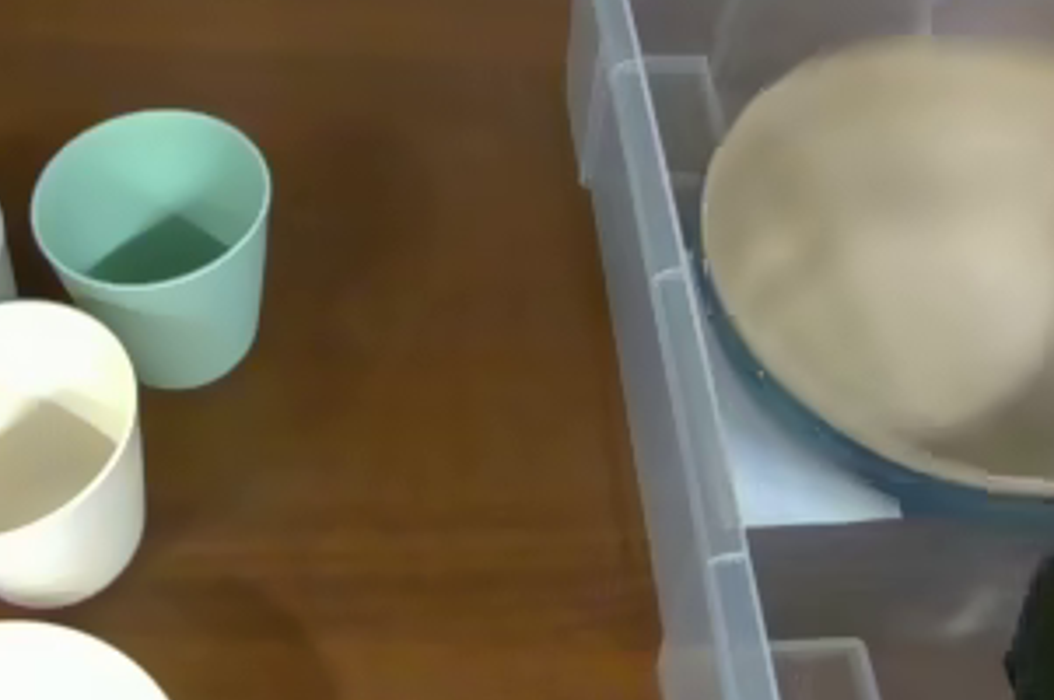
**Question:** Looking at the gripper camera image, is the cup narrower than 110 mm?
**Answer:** Yep

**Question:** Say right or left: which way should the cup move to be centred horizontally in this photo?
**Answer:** right

